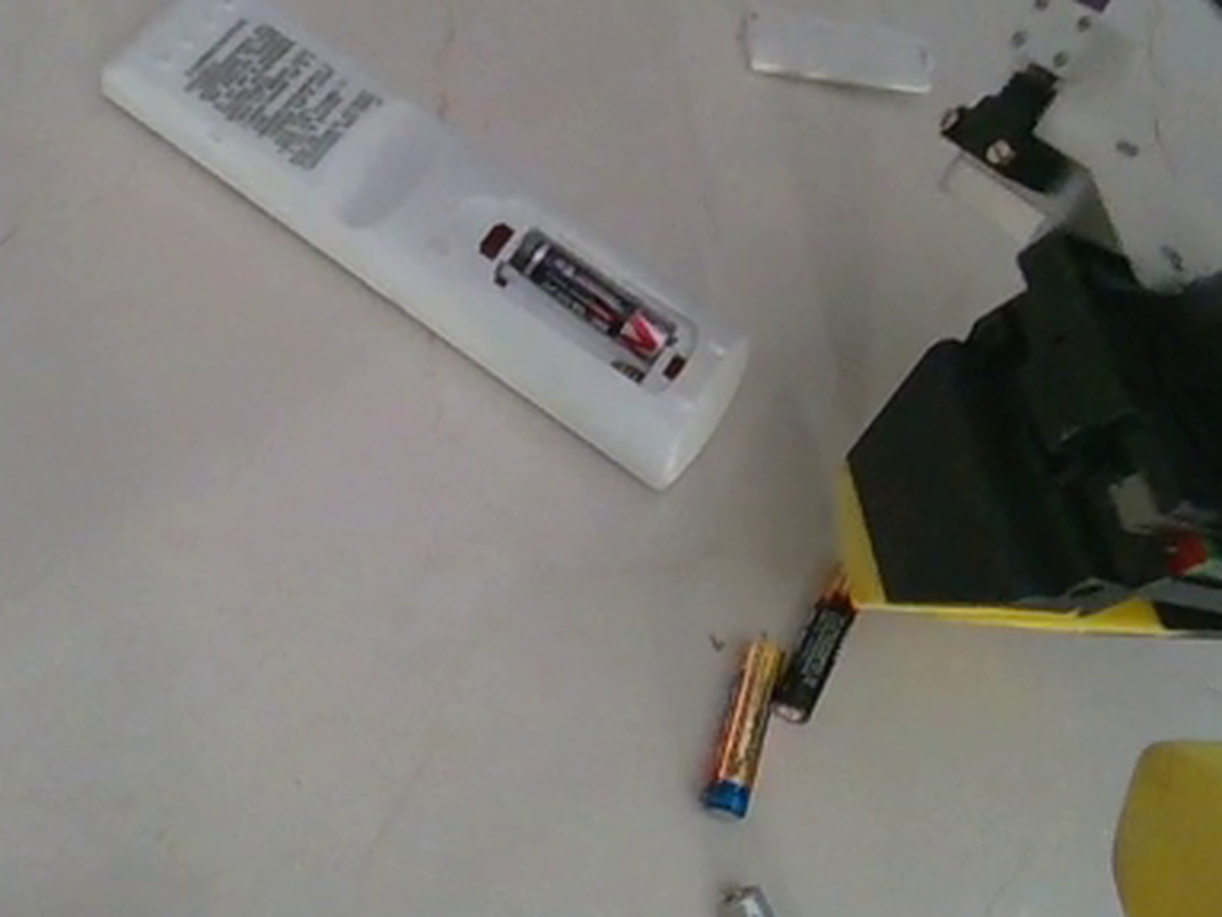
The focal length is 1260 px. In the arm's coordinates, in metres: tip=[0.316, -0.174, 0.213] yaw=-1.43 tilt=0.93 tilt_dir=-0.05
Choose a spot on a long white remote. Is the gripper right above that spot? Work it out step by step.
Long white remote: at (358, 170)
Going straight down, the gripper lands at: (267, 909)
Gap right in the image ≈ 0.010 m
Gap up in the image ≈ 0.171 m
Image right, in the arm's axes = (cos(yaw), sin(yaw)) = (cos(-1.43), sin(-1.43)) = (0.140, -0.990)
Image up, in the arm's axes = (-sin(yaw), cos(yaw)) = (0.990, 0.140)
Move = gap right × image right + gap up × image up = 0.010 × (0.140, -0.990) + 0.171 × (0.990, 0.140) = (0.171, 0.014) m
Target = tip + move = (0.316, -0.174) + (0.171, 0.014) = (0.487, -0.160) m
Length of the move = √(0.171² + 0.014²) = 0.172 m
Lined up (within 0.02 m)? 0.172 ≥ 0.02, so no
